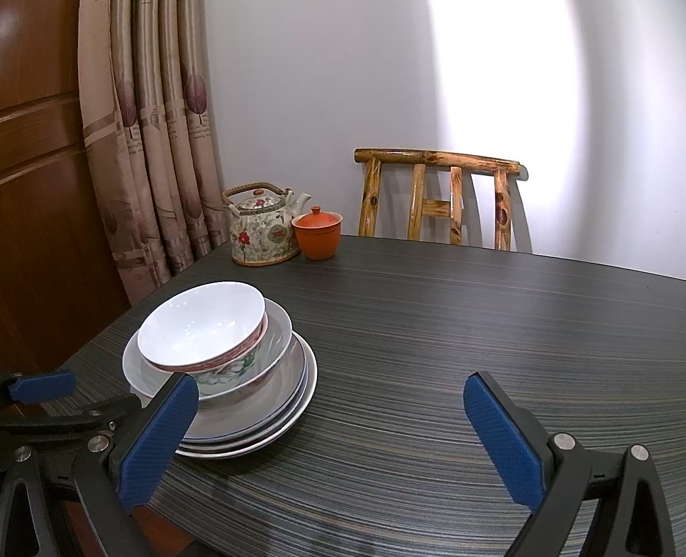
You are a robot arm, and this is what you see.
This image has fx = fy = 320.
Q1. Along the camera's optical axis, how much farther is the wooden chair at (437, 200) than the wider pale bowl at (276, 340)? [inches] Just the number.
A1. 18.7

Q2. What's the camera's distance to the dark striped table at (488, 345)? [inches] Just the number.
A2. 13.4

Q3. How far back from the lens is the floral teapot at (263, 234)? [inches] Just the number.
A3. 20.8

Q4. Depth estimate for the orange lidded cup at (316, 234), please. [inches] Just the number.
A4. 20.6

